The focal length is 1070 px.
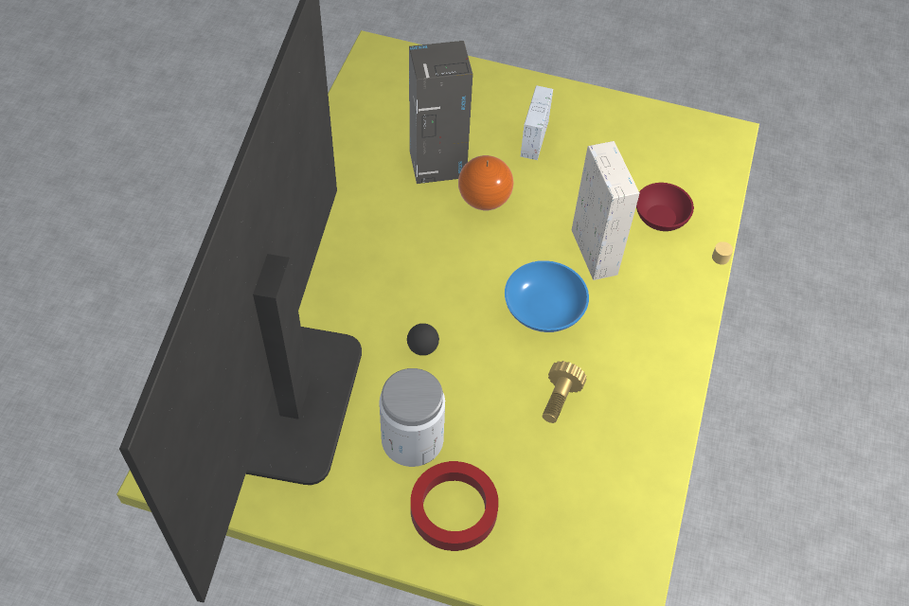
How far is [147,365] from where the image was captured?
224.8 centimetres

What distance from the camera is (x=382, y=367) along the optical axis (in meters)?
1.41

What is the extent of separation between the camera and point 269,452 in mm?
1324

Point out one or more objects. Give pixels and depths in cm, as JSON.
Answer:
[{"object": "cylinder", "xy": [721, 253], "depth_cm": 150.6}, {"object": "box", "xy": [536, 122], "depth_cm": 156.9}]

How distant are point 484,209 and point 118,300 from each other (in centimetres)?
112.2

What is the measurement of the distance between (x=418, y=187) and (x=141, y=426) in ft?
2.61

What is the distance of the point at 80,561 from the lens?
6.571 ft

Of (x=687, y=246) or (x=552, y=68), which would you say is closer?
(x=687, y=246)

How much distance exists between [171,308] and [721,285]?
129.4cm

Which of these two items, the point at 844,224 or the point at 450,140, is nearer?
the point at 450,140

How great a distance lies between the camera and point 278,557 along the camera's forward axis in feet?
6.63

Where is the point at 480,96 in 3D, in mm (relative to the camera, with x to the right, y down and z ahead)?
(41, -329, 1697)

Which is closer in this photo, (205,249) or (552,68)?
(205,249)

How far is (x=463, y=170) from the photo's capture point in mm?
1529

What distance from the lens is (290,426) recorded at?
1.34 meters

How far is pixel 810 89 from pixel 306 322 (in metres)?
1.83

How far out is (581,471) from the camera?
133.3 centimetres

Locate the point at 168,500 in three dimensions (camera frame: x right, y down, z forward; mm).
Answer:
(-260, 179, 967)
